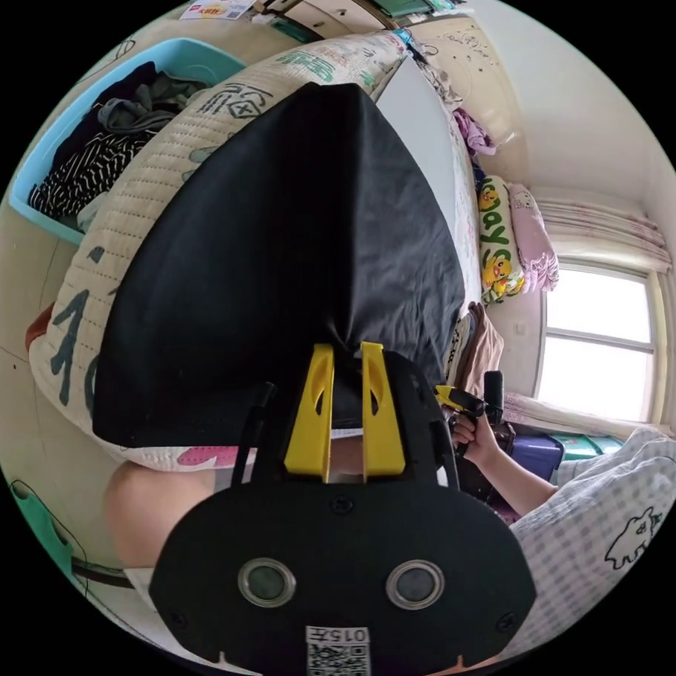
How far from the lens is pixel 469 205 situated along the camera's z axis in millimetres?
1008

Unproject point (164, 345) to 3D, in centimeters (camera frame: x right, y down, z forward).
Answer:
(-12.0, 0.5, 11.5)

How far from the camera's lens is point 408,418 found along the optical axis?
0.075 meters

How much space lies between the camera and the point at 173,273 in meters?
0.114

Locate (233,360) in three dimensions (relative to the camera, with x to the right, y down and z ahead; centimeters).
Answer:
(-8.4, 1.8, 15.6)

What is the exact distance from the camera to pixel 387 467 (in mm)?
60

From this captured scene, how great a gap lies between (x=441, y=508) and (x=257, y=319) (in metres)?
0.172

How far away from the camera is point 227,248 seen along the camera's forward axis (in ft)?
0.471

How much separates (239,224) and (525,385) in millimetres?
2352

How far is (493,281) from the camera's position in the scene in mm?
1390

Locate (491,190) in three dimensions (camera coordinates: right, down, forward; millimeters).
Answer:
(1360, -1331, 1273)

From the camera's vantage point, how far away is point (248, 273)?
0.159 meters

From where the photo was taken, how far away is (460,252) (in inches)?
29.43

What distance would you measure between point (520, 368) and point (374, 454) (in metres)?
2.301

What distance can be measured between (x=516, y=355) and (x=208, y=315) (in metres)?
2.356

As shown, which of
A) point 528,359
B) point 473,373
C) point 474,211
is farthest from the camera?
point 528,359

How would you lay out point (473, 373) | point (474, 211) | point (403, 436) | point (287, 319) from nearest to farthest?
point (403, 436)
point (287, 319)
point (473, 373)
point (474, 211)

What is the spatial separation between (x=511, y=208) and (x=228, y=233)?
2.153 meters

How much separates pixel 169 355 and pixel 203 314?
39 millimetres

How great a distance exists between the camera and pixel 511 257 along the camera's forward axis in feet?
3.875

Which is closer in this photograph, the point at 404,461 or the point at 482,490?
the point at 404,461

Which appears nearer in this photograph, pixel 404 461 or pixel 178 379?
pixel 404 461
